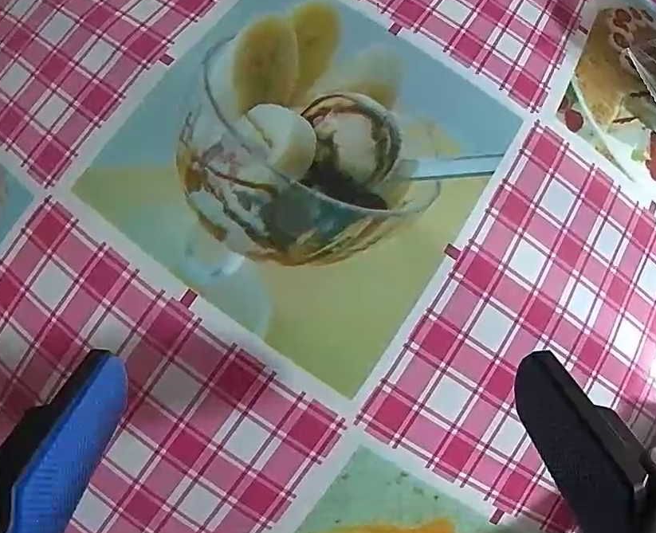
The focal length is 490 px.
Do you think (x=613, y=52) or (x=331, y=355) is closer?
(x=331, y=355)

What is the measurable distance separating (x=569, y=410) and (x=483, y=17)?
15.3 cm

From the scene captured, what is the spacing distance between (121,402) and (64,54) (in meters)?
0.130

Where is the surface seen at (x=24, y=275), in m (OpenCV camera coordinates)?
(-0.100, 0.005, 0.139)

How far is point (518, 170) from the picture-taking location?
16.1cm

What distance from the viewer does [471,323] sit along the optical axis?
151 millimetres

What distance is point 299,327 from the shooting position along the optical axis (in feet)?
0.479

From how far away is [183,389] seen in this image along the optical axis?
5.50 inches

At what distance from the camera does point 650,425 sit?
0.495 feet

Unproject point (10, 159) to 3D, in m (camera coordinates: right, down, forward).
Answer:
(-0.113, -0.035, 0.144)

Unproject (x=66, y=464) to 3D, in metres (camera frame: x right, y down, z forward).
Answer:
(-0.049, 0.039, 0.078)

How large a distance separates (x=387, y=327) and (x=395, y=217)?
0.035 m

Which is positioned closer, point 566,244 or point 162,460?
point 162,460

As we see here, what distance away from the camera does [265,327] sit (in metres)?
0.145

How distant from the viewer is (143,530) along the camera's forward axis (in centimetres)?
13.1

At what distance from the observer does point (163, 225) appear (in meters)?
0.147

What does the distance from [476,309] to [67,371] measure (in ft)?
0.430

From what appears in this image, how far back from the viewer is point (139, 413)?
13.7 centimetres

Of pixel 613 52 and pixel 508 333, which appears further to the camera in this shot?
pixel 613 52

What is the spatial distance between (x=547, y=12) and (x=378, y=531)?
8.30 inches

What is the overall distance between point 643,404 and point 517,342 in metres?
0.063
